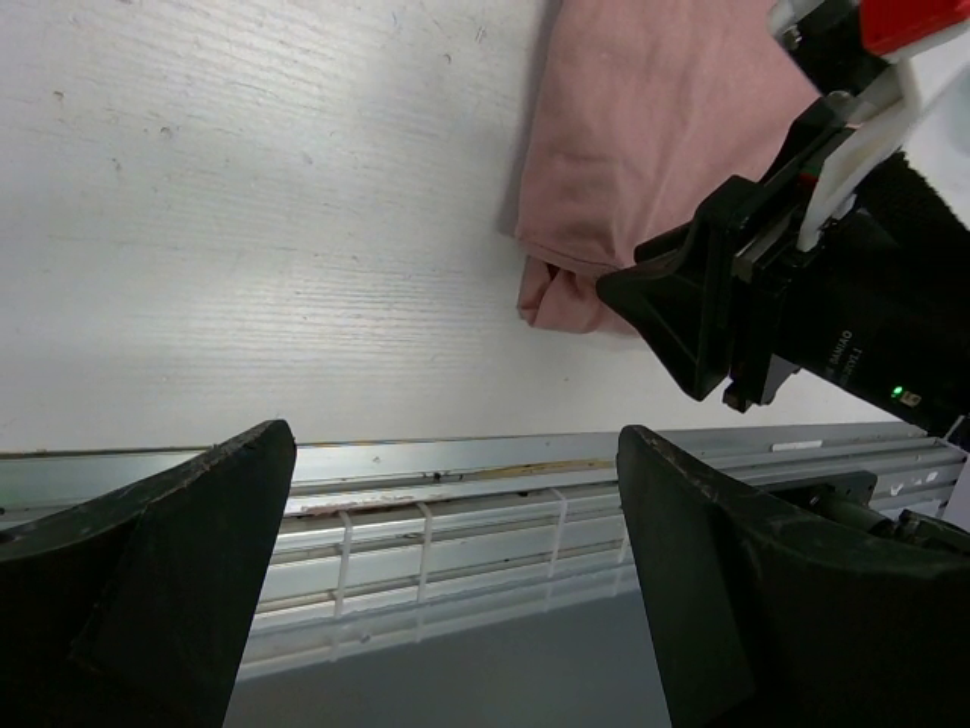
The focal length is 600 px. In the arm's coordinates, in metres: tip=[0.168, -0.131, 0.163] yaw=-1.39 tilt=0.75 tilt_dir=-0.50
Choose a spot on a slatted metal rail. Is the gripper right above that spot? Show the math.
Slatted metal rail: pixel (455, 516)
Where the gripper would land: (298, 313)
Error right in the picture ~ 0.083 m
Error up in the picture ~ -0.136 m
Picture right, in the arm's axes = (cos(yaw), sin(yaw)) = (cos(-1.39), sin(-1.39)) = (0.180, -0.984)
Picture up, in the arm's axes = (-sin(yaw), cos(yaw)) = (0.984, 0.180)
Move = error right * picture right + error up * picture up = 0.083 * (0.180, -0.984) + (-0.136) * (0.984, 0.180) = (-0.119, -0.106) m
New position = tip + move = (0.168, -0.131) + (-0.119, -0.106) = (0.049, -0.237) m
Length of the move = sqrt((-0.119)**2 + (-0.106)**2) = 0.159 m
Lined up (within 0.02 m)? 0.159 >= 0.02, so no
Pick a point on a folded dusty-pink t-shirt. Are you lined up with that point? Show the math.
Folded dusty-pink t-shirt: pixel (652, 137)
Where the gripper would land: (298, 313)
Error right in the picture ~ 0.180 m
Error up in the picture ~ 0.079 m
Picture right, in the arm's axes = (cos(yaw), sin(yaw)) = (cos(-1.39), sin(-1.39)) = (0.180, -0.984)
Picture up, in the arm's axes = (-sin(yaw), cos(yaw)) = (0.984, 0.180)
Move = error right * picture right + error up * picture up = 0.180 * (0.180, -0.984) + 0.079 * (0.984, 0.180) = (0.110, -0.163) m
New position = tip + move = (0.168, -0.131) + (0.110, -0.163) = (0.278, -0.294) m
Length of the move = sqrt(0.110**2 + (-0.163)**2) = 0.197 m
Lined up (within 0.02 m)? 0.197 >= 0.02, so no
